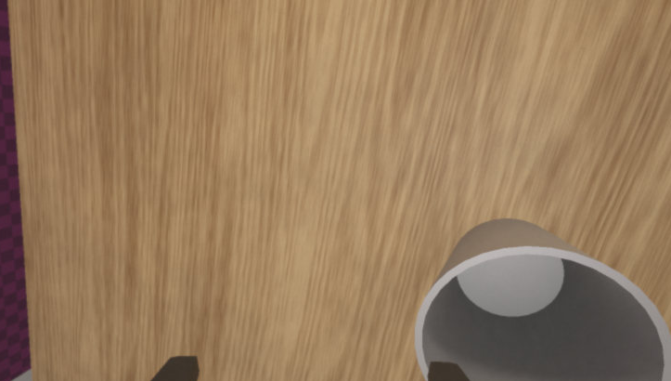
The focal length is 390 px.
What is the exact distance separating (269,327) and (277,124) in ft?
0.490

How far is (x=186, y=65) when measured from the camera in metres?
0.258

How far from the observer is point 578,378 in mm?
174

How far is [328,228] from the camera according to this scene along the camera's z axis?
253mm

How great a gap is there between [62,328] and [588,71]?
0.460 metres

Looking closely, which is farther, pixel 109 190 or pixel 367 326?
pixel 109 190

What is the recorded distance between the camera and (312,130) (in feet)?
0.793

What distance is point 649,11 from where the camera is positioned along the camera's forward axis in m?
0.183

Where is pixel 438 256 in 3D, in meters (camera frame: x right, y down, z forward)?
(0.062, 0.039, 0.235)

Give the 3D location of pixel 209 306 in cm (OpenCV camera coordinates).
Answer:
(-9.9, 9.1, 29.7)

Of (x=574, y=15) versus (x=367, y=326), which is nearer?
(x=574, y=15)

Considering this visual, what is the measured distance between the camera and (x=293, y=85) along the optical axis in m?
0.239

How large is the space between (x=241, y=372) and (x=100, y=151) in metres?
0.208

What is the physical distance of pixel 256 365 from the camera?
0.969ft

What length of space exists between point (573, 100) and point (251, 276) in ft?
0.734

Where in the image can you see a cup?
(545, 327)

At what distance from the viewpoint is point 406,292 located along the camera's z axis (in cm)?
24.6
